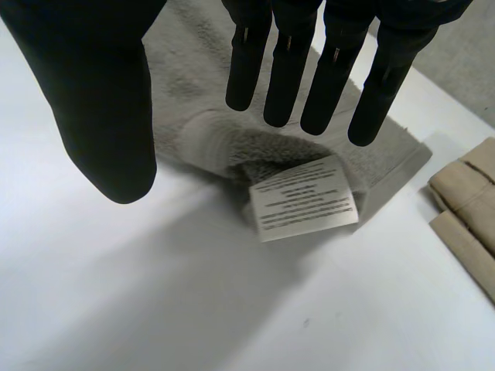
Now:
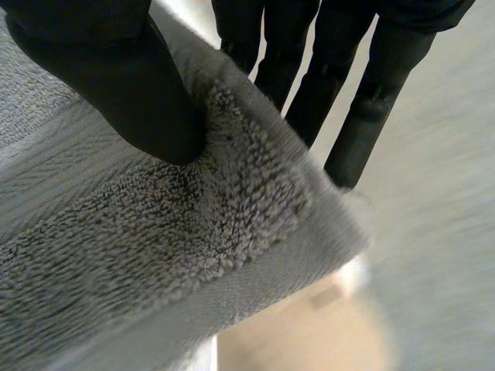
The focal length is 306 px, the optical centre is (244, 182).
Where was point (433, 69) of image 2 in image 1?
out of view
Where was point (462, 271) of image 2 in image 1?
out of view
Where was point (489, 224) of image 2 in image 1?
out of view
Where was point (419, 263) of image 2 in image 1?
out of view
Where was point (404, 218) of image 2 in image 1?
out of view
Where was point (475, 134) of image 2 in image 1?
out of view
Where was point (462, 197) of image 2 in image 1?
out of view
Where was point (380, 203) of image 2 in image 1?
out of view
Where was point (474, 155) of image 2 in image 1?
out of view
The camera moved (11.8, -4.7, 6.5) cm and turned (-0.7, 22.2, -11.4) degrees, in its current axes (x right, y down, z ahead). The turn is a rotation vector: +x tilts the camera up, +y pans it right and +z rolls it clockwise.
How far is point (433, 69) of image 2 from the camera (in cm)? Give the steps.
Same point in image 1: out of view, so can't triangulate
Depth by eye ≈ 47.3 cm
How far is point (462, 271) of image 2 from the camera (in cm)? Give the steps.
Same point in image 1: out of view, so can't triangulate
Depth by eye ≈ 53.0 cm
